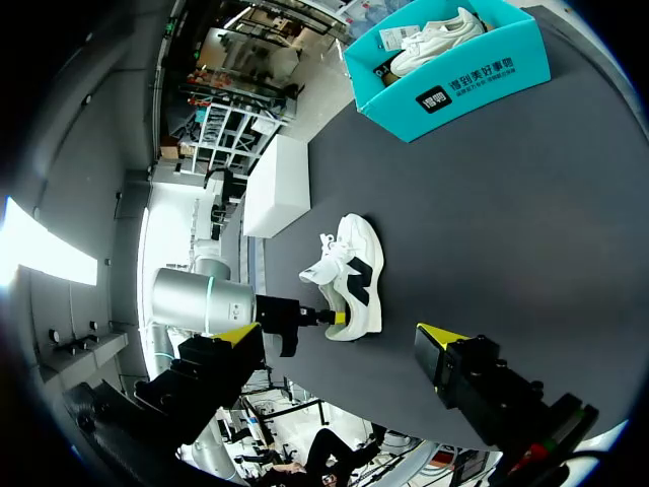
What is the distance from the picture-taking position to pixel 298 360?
2.463 ft

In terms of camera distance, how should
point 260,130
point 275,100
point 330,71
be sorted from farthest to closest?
point 260,130, point 275,100, point 330,71

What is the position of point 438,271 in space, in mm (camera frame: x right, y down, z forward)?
(185, 41, 367)

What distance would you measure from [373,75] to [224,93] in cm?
315.1

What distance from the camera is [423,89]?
0.886 feet

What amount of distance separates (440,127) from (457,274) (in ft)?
0.998

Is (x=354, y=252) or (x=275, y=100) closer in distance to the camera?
(x=354, y=252)

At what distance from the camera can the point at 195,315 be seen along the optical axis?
26.3cm

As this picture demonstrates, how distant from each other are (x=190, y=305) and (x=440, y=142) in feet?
1.785

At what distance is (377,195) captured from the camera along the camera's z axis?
49.7 centimetres

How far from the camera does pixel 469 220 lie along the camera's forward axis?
0.324 m

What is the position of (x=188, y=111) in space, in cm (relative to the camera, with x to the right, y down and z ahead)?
(-232.0, -212.2, 211.1)

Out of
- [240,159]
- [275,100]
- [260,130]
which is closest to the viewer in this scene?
[275,100]

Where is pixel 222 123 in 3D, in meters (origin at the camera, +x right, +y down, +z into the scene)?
(-1.977, -2.135, 2.736)

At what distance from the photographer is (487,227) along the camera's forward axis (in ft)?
0.974

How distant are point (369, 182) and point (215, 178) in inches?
143.64

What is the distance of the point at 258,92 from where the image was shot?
8.917 feet

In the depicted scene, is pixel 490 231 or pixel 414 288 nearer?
pixel 490 231

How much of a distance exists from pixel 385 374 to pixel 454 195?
420mm

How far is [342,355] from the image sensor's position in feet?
1.826

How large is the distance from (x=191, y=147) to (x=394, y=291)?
15.785 ft

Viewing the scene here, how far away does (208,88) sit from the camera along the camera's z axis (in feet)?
6.449
